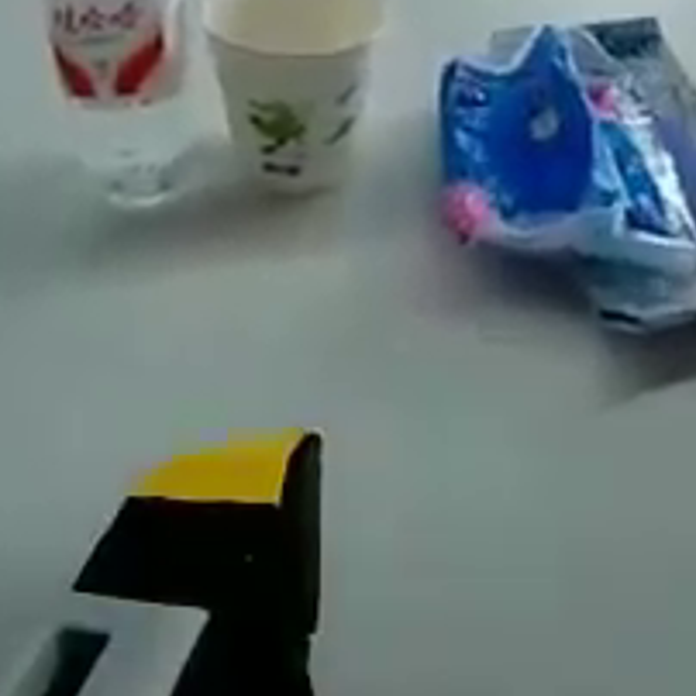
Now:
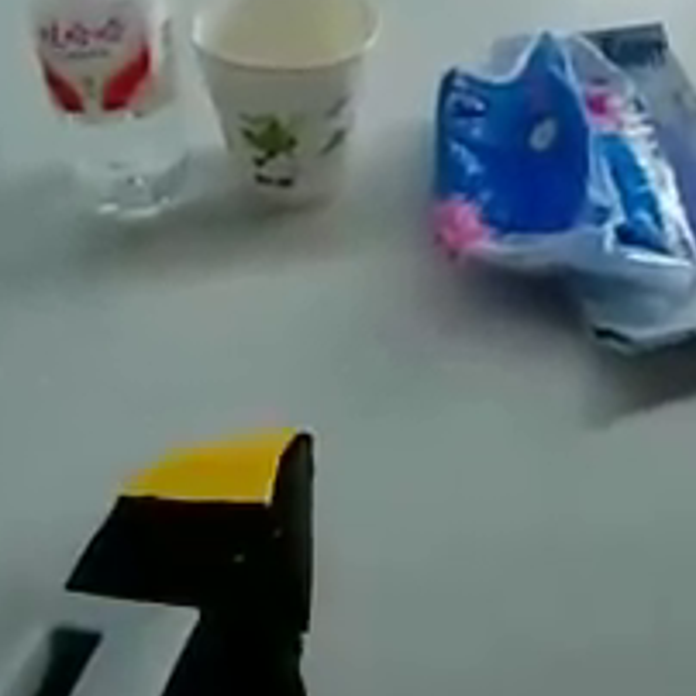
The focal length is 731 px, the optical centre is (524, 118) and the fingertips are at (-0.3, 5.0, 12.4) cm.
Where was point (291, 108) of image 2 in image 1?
[301, 95]
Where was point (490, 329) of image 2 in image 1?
[498, 312]
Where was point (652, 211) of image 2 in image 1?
[654, 197]
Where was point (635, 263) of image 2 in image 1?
[641, 244]
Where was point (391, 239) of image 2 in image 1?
[398, 225]
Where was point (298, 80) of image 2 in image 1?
[310, 66]
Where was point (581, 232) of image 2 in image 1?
[589, 215]
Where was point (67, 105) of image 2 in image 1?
[77, 90]
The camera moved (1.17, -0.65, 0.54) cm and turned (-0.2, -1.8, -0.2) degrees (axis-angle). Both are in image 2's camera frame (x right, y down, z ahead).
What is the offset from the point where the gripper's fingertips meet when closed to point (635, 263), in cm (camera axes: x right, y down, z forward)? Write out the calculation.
Same point in image 1: (641, 244)
Lens distortion: small
With the camera's turn undone = (641, 244) rotated by (0.2, 1.8, 0.2) degrees = (664, 243)
Disparity in x = 664 - 635 = 29 px
Pixels from centre = 664 - 524 = 140 px
Depth = (focal length · move right - pixels from centre · move ahead) / disparity = (731 · 1.17 - 140 · 0.54) / 29 = (855.27 - 75.6) / 29 = 779.67 / 29 = 26.9 cm
Right of the camera = (x - centre x) · depth / focal length = (635 - 524) · 26.9 / 731 = 4.1 cm
Down from the camera = (y - centre y) · depth / focal length = (263 - 118) · 26.9 / 731 = 5.3 cm
From the fingertips = (right, down, depth) - fingertips = (4.1, 5.3, 26.9) - (-0.3, 5.0, 12.4) = (4.4, 0.3, 14.5) cm
If I closed now, would that point be between the fingertips? no
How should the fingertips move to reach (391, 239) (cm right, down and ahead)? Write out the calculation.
Same point in image 1: (398, 225)
Lens distortion: small
With the camera's turn undone = (398, 225) rotated by (0.2, 1.8, 0.2) degrees = (421, 221)
Disparity in x = 421 - 391 = 30 px
Pixels from centre = 421 - 524 = -103 px
Depth = (focal length · move right - pixels from centre · move ahead) / disparity = (731 · 1.17 - (-103) · 0.54) / 30 = (855.27 - (-55.62)) / 30 = 910.89 / 30 = 30.4 cm
Right of the camera ≈ -5.7 cm
Down from the camera ≈ 5.1 cm
From the fingertips = (right, down, depth) - fingertips = (-5.7, 5.1, 30.4) - (-0.3, 5.0, 12.4) = (-5.4, 0.1, 18.0) cm
If I closed now, would that point be between the fingertips? no
